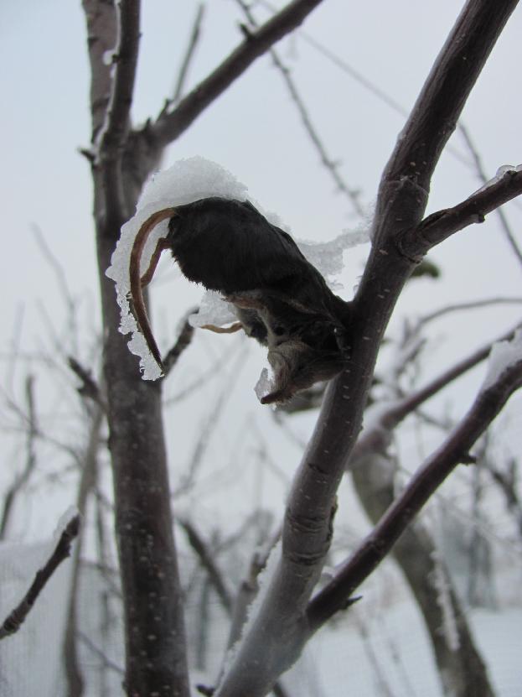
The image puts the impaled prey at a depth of 30.3 centimeters.
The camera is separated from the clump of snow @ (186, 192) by 30.9 centimeters.
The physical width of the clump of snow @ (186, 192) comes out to 9.7 centimeters.
